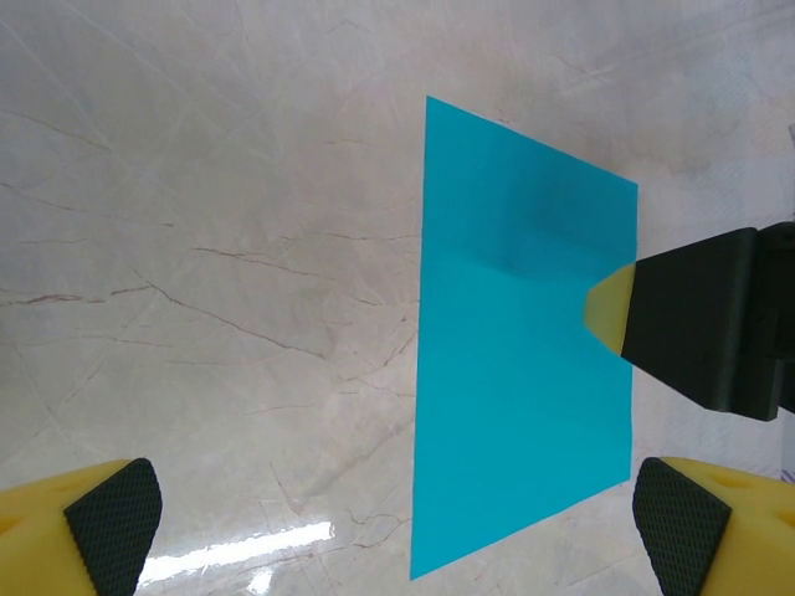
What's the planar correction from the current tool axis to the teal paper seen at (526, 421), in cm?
7 to the right, 9 down
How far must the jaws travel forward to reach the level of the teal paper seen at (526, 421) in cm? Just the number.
12
